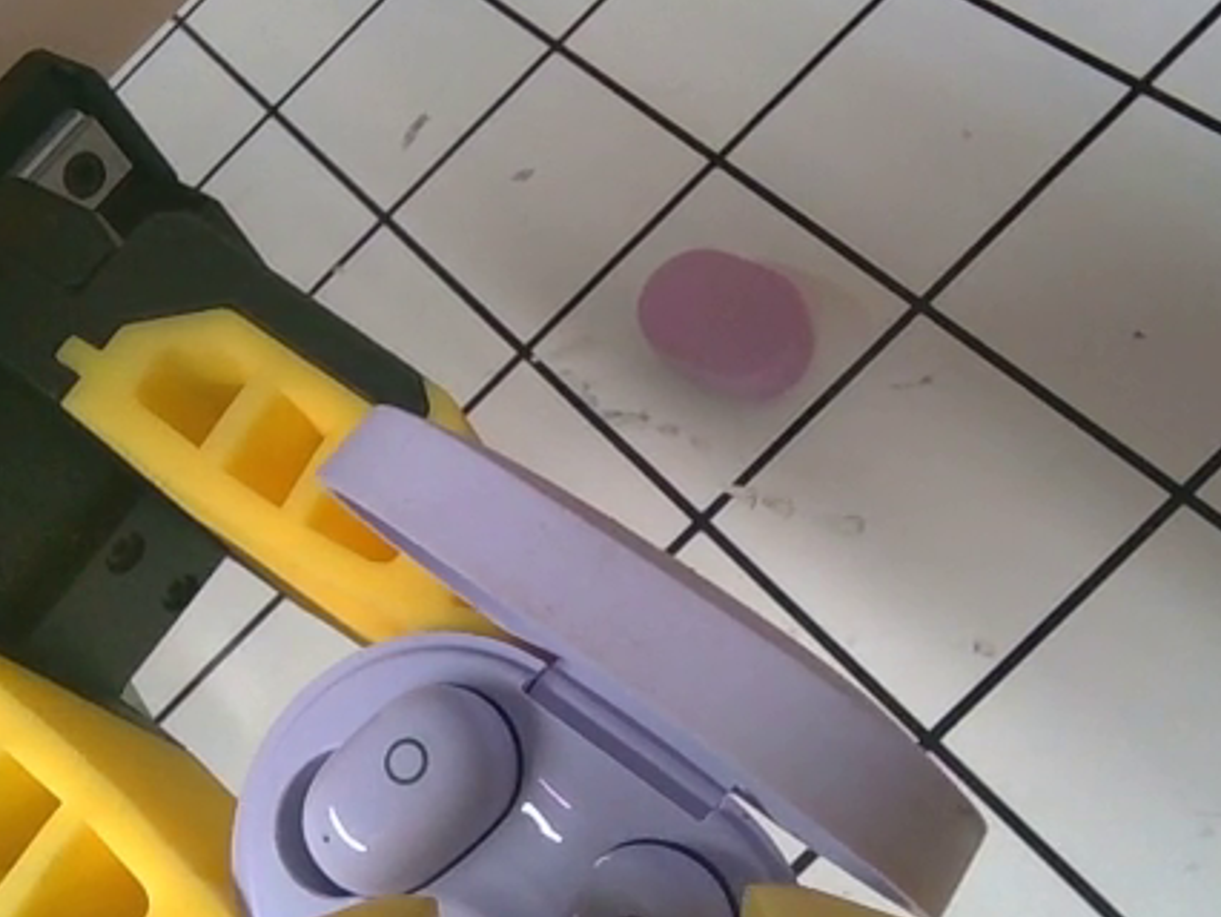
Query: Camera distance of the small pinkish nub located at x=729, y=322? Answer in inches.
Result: About 14in.
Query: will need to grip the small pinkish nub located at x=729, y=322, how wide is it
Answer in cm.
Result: Roughly 6cm.
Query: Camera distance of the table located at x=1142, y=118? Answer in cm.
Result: 36cm or so.
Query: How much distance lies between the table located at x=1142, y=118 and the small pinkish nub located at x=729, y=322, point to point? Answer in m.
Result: About 0.15m.
